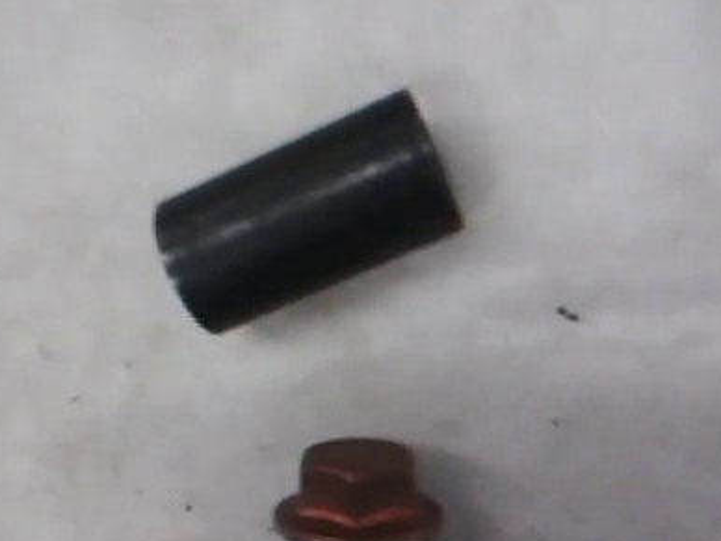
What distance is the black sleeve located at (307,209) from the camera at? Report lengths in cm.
Approximately 10.6 cm.
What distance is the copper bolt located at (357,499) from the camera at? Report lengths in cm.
Approximately 10.9 cm.
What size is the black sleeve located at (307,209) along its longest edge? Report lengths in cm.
I'd say 3.4 cm.
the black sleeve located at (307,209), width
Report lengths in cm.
Close to 1.7 cm.
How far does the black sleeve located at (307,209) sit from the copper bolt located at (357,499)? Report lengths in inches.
1.4 in
